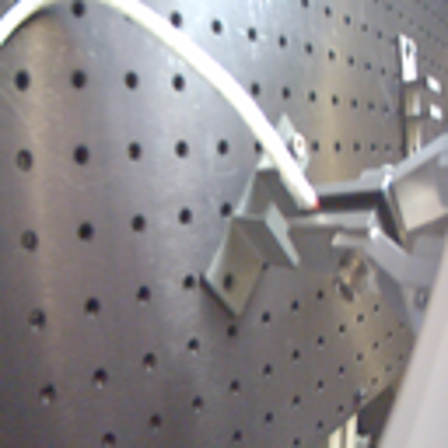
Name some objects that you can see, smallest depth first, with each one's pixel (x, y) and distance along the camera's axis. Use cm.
1. metal bracket: [257, 236]; 18.9 cm
2. metal bracket: [414, 85]; 30.2 cm

